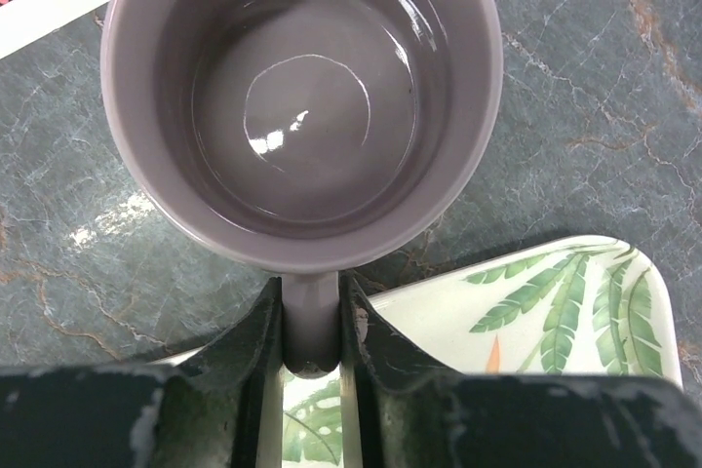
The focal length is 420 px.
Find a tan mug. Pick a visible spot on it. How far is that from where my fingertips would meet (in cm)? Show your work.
Where the fingertips would meet: pixel (313, 288), depth ~ 14.9 cm
Tan mug: pixel (301, 109), depth ~ 13.1 cm
Forward = object depth - fingertip depth = 13.1 - 14.9 = -1.8 cm
Right of the fingertips ~ -0.3 cm
Down from the fingertips ~ -5.8 cm
Straight-line distance = sqrt(forward**2 + right**2 + down**2) = sqrt((-1.8)**2 + (-0.3)**2 + (-5.8)**2) = 6.1 cm
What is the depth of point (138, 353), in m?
0.191
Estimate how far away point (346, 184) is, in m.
0.133
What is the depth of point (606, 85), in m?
0.189
